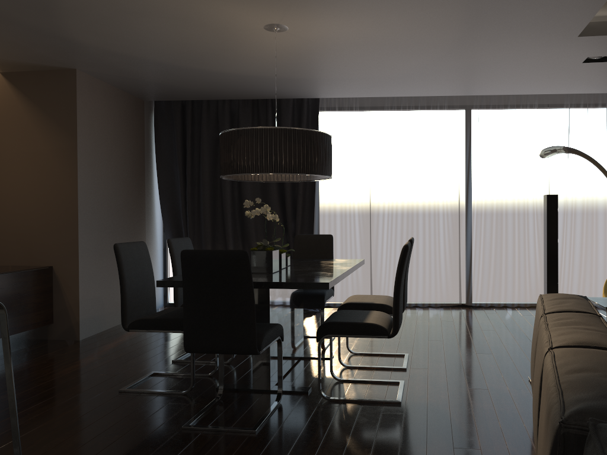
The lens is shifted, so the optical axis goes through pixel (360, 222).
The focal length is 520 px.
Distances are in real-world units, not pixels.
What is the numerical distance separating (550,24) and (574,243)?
341 cm

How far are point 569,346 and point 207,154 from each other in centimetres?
530

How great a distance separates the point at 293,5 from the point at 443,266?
390cm

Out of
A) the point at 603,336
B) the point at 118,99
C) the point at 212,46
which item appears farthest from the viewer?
the point at 118,99

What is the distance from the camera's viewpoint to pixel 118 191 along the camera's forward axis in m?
5.51

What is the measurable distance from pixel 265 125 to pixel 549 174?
351 cm

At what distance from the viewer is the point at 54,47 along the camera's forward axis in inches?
164

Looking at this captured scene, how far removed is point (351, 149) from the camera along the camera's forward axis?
6.42 meters

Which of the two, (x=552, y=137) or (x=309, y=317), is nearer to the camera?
(x=309, y=317)

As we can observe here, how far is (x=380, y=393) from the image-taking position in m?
3.34

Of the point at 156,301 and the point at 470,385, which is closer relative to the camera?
the point at 470,385

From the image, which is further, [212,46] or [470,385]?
[212,46]

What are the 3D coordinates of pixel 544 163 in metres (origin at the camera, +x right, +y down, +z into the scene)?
(2.25, -0.72, 6.38)

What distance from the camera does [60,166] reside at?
481 cm

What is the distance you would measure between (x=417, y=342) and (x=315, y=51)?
2669mm

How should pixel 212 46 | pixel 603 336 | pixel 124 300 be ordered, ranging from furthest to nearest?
pixel 212 46 > pixel 124 300 > pixel 603 336

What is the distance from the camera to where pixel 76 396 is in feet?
10.9

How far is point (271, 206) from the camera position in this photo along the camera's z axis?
6.31m

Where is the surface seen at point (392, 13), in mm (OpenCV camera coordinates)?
(217, -1408, 3522)

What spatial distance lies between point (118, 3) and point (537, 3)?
2683 mm

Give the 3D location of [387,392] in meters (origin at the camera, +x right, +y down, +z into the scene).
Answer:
(0.17, 1.09, 3.35)

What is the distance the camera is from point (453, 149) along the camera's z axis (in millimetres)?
6420

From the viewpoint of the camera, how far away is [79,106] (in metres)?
4.83
